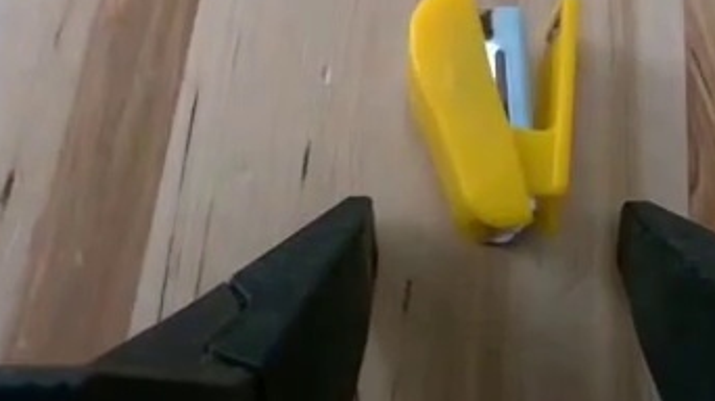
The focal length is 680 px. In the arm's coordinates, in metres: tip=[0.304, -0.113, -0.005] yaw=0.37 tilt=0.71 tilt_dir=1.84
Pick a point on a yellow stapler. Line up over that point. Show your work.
Yellow stapler: pixel (492, 115)
Going straight down, the gripper lands at: (500, 244)
Offset right in the image ≈ -0.003 m
Offset up in the image ≈ 0.015 m
Image right, in the arm's axes = (cos(yaw), sin(yaw)) = (cos(0.37), sin(0.37)) = (0.932, 0.362)
Image up, in the arm's axes = (-sin(yaw), cos(yaw)) = (-0.362, 0.932)
Move = offset right × image right + offset up × image up = -0.003 × (0.932, 0.362) + 0.015 × (-0.362, 0.932) = (-0.008, 0.013) m
New position = tip + move = (0.304, -0.113) + (-0.008, 0.013) = (0.296, -0.100) m
Distance to move = √((-0.008)² + 0.013²) = 0.015 m
Lined up to begin with (within 0.02 m)? 0.015 < 0.02, so yes
